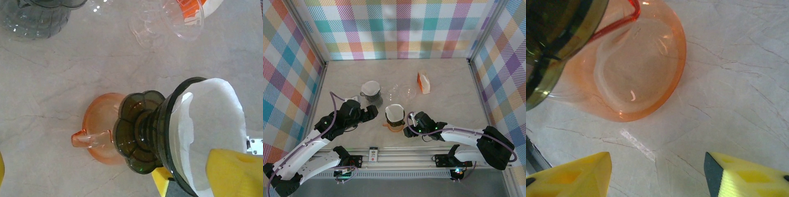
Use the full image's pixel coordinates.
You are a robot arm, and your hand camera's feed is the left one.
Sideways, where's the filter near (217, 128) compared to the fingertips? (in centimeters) right 10 cm
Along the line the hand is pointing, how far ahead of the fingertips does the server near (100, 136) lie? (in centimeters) 13 cm
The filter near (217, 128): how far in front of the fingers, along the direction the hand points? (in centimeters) 8 cm
